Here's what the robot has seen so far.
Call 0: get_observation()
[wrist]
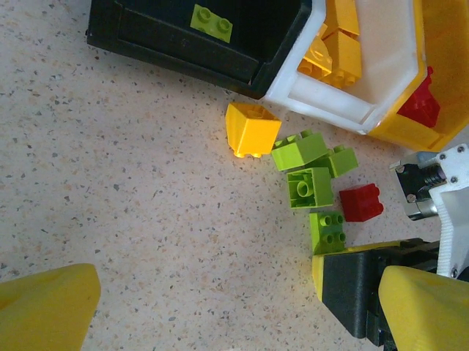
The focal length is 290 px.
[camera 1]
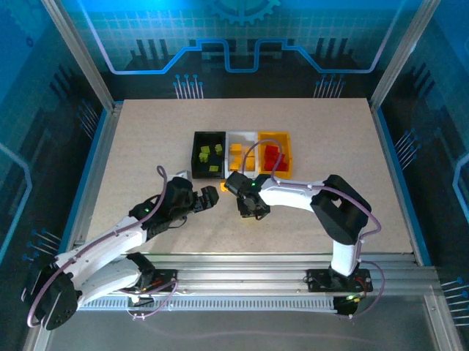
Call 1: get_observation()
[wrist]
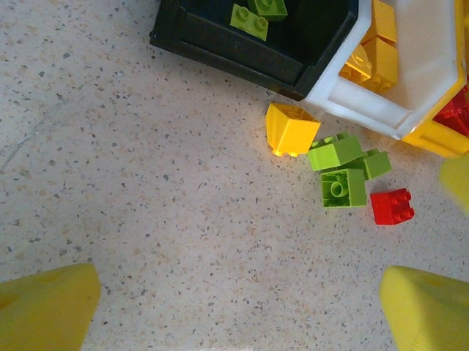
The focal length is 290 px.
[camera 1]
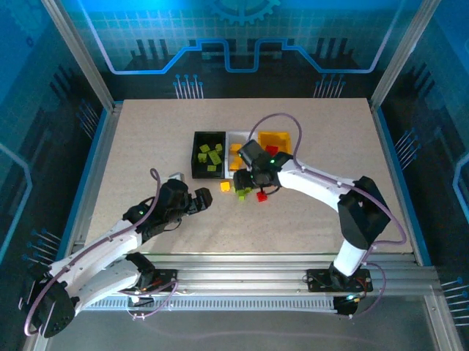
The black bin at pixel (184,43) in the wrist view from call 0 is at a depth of 17.3 centimetres.
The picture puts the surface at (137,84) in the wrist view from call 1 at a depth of 19.3 centimetres.
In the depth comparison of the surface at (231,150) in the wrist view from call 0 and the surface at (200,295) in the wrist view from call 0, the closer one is the surface at (200,295) in the wrist view from call 0.
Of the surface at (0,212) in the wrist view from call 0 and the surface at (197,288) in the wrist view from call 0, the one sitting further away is the surface at (197,288) in the wrist view from call 0.
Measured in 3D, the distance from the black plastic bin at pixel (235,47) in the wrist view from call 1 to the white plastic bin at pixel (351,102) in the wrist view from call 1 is 11.0 centimetres.
